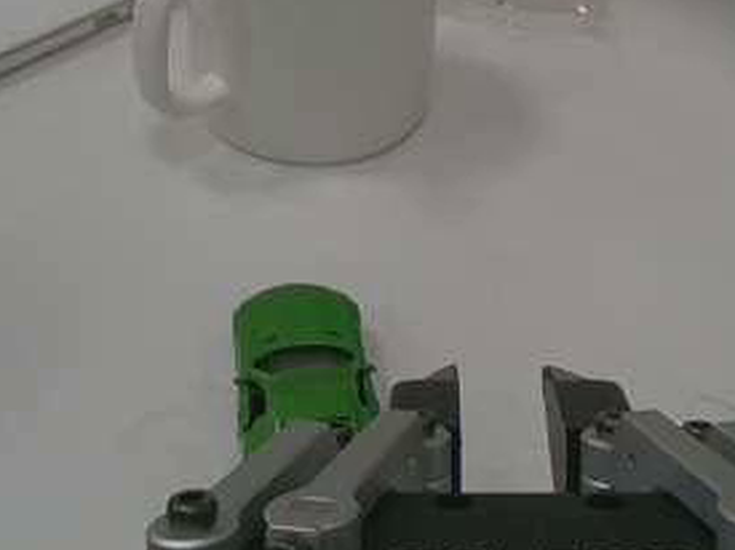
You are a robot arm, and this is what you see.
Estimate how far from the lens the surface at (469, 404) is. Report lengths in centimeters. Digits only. 31.6
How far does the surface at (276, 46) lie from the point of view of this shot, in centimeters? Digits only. 35.3
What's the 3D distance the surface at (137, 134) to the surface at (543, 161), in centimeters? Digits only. 15.4
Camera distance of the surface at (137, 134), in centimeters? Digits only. 39.6
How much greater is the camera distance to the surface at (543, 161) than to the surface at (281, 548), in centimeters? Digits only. 27.5
